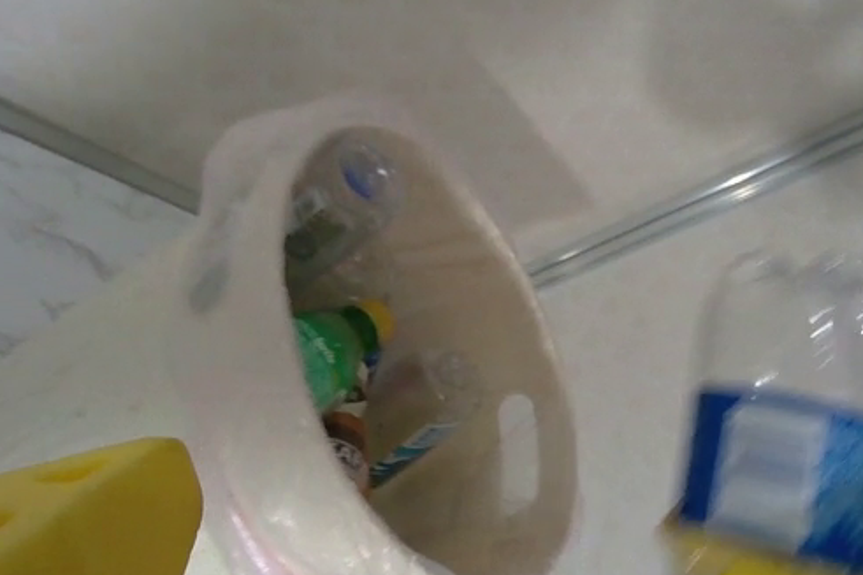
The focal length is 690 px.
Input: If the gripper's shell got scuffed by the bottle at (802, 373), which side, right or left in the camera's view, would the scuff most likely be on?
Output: right
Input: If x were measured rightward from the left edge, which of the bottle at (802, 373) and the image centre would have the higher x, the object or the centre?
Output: the object
